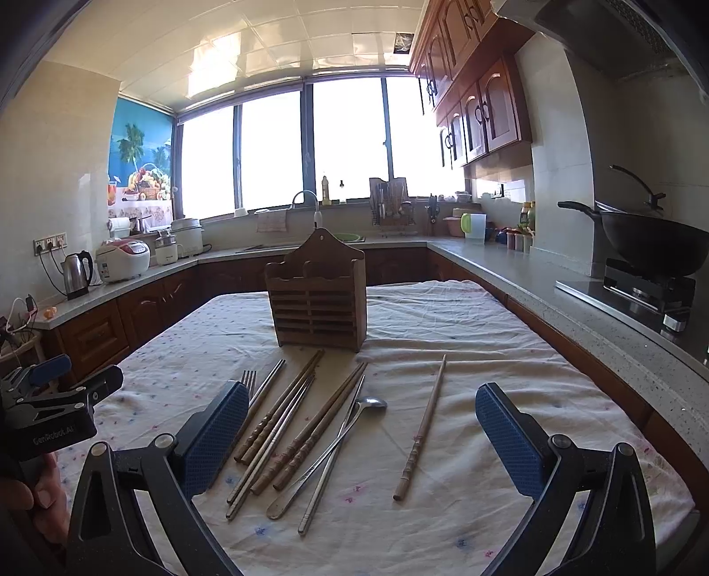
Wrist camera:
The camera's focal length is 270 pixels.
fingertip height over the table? 12.0 cm.
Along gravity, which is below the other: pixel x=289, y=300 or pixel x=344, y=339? Pixel x=344, y=339.
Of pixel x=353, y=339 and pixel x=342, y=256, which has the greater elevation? Pixel x=342, y=256.
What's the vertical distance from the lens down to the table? 19.5 cm.
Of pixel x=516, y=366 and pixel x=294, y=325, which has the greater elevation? Pixel x=294, y=325.
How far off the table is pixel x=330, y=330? 3.0 cm.
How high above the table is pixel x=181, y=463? 13.8 cm.
